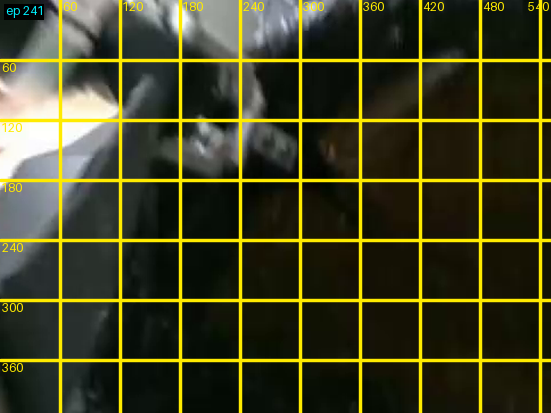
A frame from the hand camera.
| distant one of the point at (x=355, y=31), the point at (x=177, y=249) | the point at (x=177, y=249) |
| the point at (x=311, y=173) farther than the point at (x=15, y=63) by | 0.066 m |
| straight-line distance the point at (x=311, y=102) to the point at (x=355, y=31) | 0.033 m |
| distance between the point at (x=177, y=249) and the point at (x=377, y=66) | 0.107 m |
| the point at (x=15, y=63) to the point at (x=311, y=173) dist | 0.126 m |
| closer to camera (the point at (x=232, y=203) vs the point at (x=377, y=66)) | the point at (x=377, y=66) |
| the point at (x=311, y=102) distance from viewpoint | 0.237 m |
